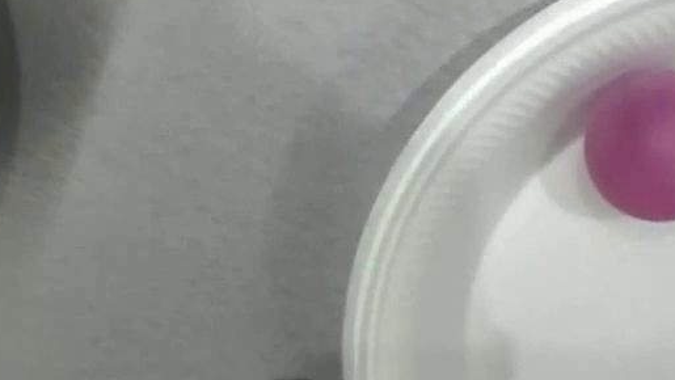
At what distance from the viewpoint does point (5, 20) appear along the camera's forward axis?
28.4cm

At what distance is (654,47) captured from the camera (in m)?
0.255

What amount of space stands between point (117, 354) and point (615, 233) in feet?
0.524

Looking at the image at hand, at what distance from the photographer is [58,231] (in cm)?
29.8

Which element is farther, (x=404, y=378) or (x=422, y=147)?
(x=404, y=378)

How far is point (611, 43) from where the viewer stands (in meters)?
0.251

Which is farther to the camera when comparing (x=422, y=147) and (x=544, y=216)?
(x=544, y=216)

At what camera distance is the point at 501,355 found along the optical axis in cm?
29.4

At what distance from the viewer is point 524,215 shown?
0.282 metres

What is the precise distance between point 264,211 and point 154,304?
1.85 inches

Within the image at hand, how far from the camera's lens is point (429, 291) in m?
0.280

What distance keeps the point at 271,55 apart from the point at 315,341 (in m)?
0.089

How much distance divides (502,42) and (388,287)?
0.241ft

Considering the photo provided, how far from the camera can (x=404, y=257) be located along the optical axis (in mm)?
269

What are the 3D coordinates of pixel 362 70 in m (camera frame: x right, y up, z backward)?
(0.007, 0.034, -0.279)

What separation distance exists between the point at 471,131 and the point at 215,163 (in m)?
0.079

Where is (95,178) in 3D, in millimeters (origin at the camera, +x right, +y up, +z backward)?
(-72, 3, -293)

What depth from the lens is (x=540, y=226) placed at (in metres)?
0.283

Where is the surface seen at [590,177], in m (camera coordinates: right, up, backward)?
(0.074, 0.004, -0.278)

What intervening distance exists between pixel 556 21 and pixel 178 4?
0.105 m
